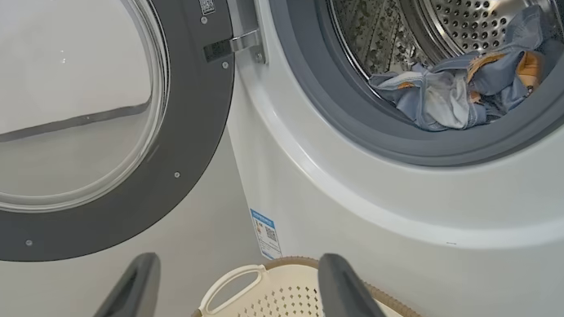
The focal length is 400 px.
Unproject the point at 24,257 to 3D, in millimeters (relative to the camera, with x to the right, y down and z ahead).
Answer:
(-304, 116, 427)

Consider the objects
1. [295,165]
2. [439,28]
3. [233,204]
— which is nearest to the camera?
[295,165]

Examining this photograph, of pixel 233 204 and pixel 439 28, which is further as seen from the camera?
pixel 233 204

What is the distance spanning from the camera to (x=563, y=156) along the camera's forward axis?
304mm

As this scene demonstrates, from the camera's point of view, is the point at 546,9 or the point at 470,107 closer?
the point at 470,107

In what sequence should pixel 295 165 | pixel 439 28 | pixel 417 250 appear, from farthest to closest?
pixel 439 28, pixel 295 165, pixel 417 250

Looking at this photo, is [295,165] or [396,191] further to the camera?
[295,165]

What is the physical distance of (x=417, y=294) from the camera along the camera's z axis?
17.82 inches

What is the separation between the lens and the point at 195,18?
44.3 centimetres

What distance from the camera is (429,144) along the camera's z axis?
15.05 inches

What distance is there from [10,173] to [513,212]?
478mm

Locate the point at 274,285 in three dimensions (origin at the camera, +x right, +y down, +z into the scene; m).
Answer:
(-0.010, 0.178, 0.546)

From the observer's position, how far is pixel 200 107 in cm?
47.8

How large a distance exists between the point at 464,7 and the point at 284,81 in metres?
0.314

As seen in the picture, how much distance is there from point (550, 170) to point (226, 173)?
79.5 centimetres

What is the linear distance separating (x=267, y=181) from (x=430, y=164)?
25.3 cm

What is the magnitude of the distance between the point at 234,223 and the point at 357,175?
1.426 feet

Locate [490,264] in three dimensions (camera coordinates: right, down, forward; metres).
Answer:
(0.180, 0.093, 0.365)

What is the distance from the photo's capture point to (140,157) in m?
0.458

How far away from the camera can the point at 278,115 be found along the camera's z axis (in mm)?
521

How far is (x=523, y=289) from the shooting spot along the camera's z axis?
351 mm

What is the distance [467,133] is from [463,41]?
1.110 ft

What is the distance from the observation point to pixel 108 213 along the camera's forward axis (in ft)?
1.506
